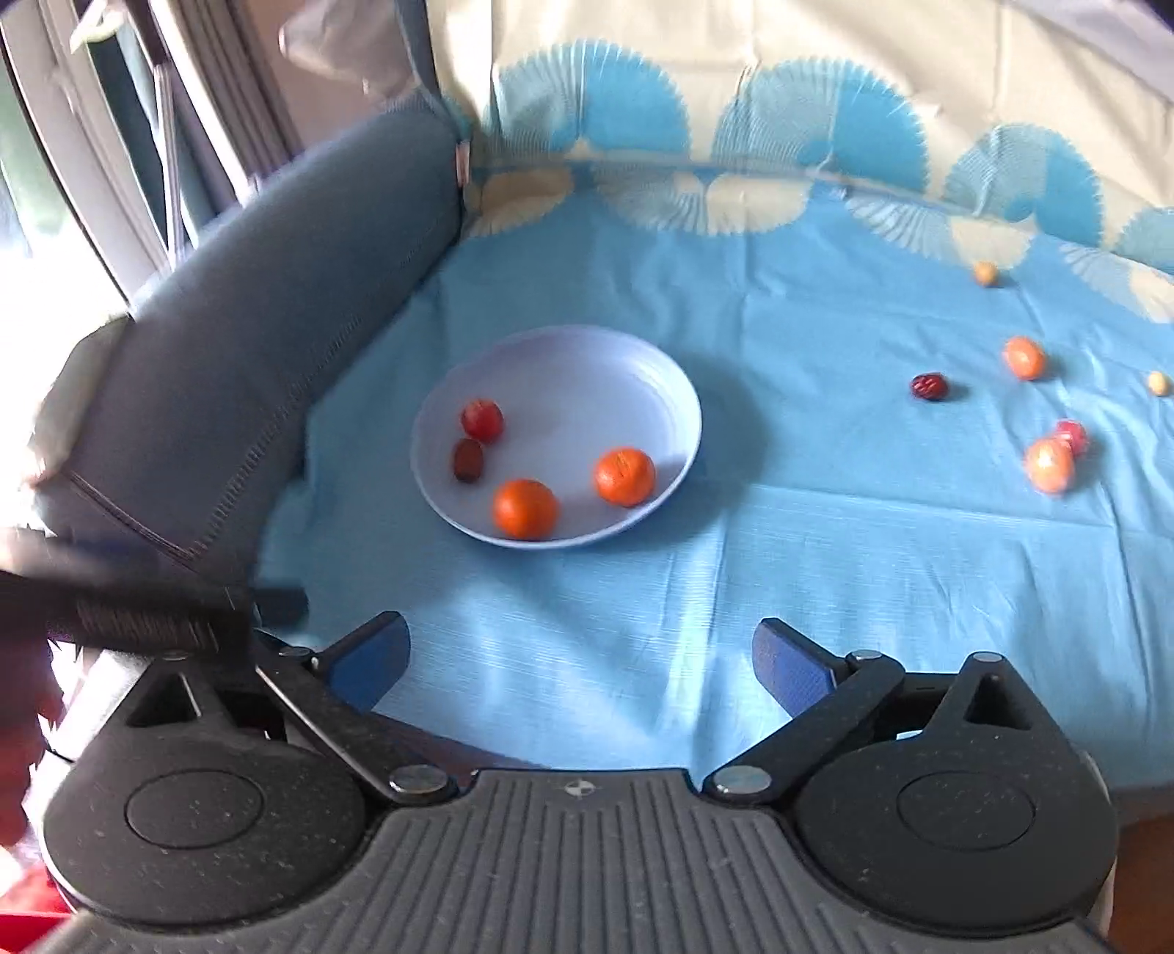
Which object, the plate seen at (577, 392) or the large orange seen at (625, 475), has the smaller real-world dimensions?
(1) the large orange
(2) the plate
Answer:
(1)
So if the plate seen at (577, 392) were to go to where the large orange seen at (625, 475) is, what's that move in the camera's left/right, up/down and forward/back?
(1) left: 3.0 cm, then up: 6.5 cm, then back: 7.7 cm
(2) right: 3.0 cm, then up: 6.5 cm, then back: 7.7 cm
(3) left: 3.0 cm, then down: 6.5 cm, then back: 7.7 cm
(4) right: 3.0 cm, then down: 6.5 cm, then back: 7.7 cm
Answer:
(4)
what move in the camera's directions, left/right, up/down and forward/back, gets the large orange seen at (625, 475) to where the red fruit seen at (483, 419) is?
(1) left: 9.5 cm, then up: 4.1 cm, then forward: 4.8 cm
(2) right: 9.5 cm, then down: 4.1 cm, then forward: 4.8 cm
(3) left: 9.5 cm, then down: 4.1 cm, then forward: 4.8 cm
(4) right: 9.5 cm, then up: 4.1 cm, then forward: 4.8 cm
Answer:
(1)
